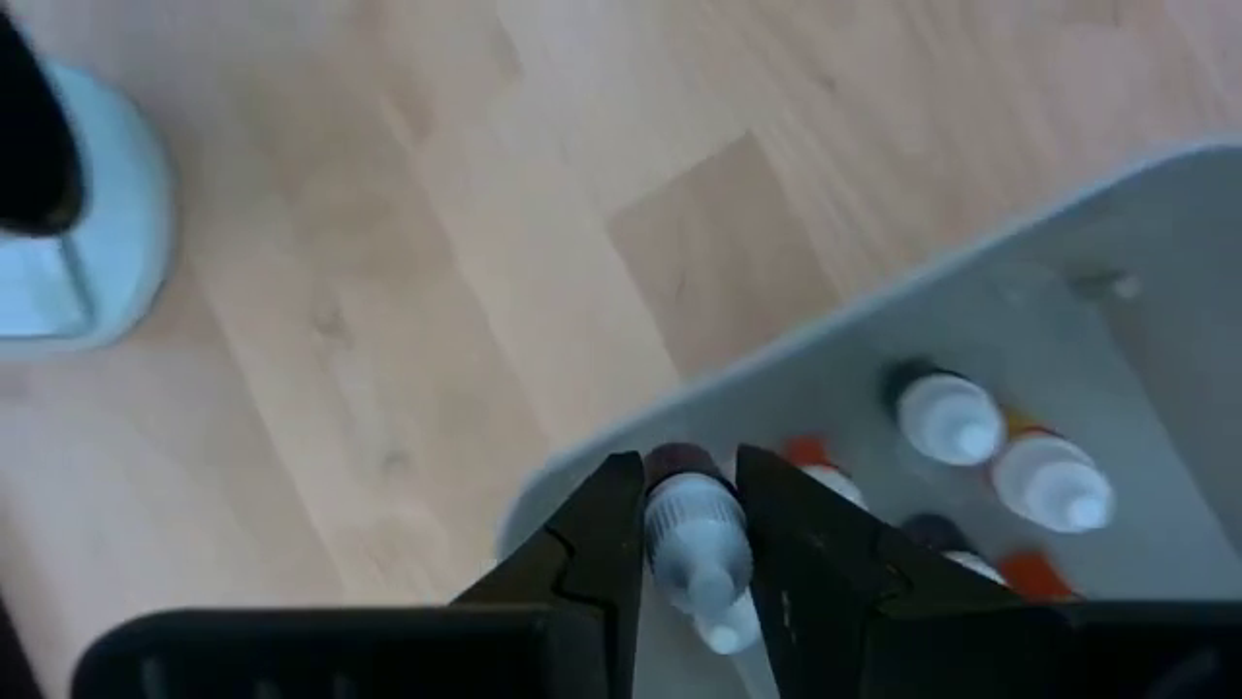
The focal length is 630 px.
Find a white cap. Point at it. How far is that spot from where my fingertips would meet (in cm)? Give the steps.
Where the fingertips would meet: at (684, 465), depth ≈ 11.0 cm
White cap: at (1054, 488), depth ≈ 11.9 cm
Ahead = object depth - fingertip depth = 11.9 - 11.0 = 0.9 cm
Right of the fingertips ≈ 7.2 cm
Down from the fingertips ≈ 0.6 cm
Straight-line distance = sqrt(ahead^2 + right^2 + down^2) = sqrt(0.9^2 + 7.2^2 + 0.6^2) = 7.3 cm
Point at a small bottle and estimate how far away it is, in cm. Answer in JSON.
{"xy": [804, 447], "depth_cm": 16.4}
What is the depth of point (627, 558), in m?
0.072
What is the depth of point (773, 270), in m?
0.169
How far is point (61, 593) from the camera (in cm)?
24.9
